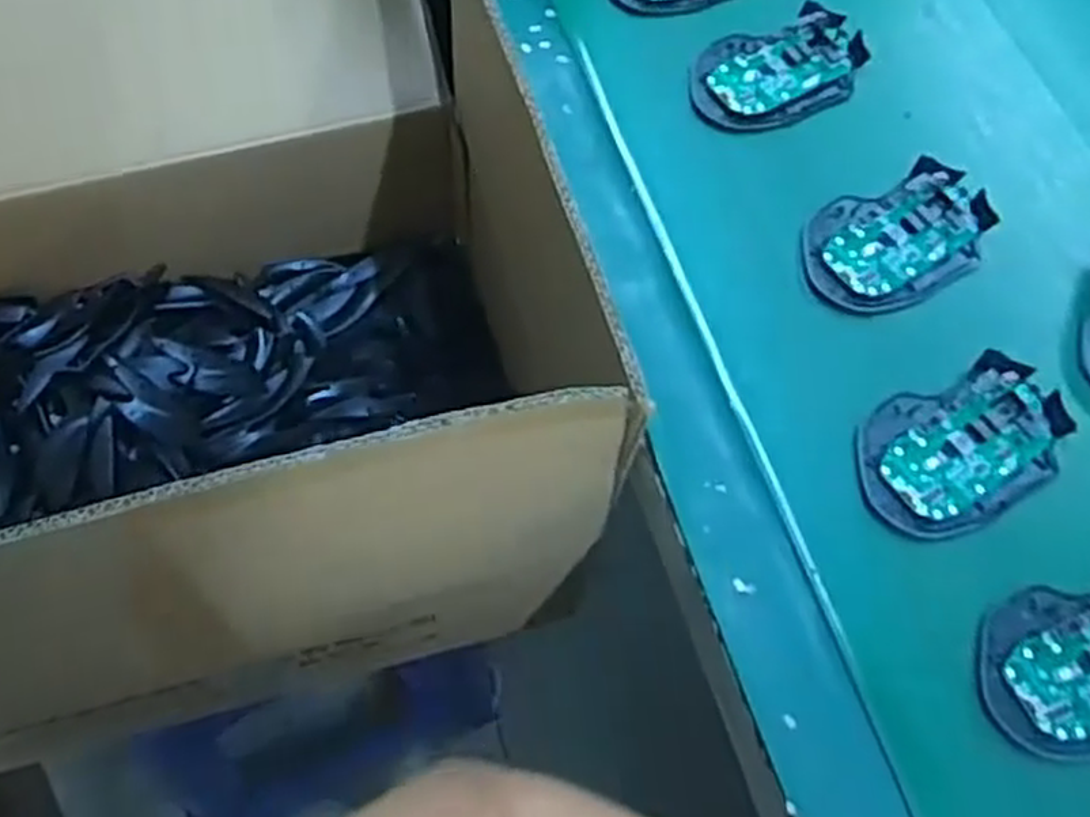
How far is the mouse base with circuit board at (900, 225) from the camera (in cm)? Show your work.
Edges: (807, 285), (986, 193)
Real size: about 11.6 cm
Size in the image = sqrt((986 - 807)^2 + (285 - 193)^2) = 201 px
Focal length: about 1000 px
Distance = focal length * real size / size in the image = 1000 * 11.6 / 201 = 57.7 cm
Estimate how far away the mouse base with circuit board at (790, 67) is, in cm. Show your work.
Edges: (692, 107), (864, 36)
Real size: about 11.7 cm
Size in the image = sqrt((864 - 692)^2 + (107 - 36)^2) = 186 px
Distance = focal length * real size / size in the image = 1000 * 11.7 / 186 = 62.9 cm
